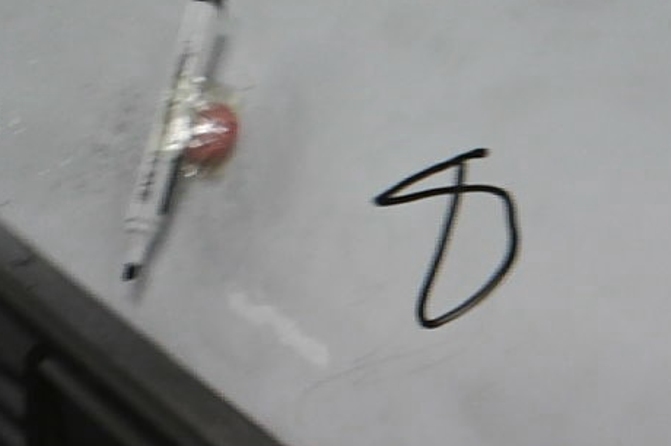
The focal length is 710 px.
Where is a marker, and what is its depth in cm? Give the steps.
Position in the image: (156, 177)
Edge pixels: (151, 130), (186, 141)
Span in the image = √((186 − 151)² + (141 − 130)²) = 37 px
True span ≈ 1.7 cm
Distance from the camera = focal length × true span / span in the image = 710 × 1.7 / 37 = 32.6 cm
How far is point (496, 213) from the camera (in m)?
0.29
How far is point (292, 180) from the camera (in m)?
0.32
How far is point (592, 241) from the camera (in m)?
0.27
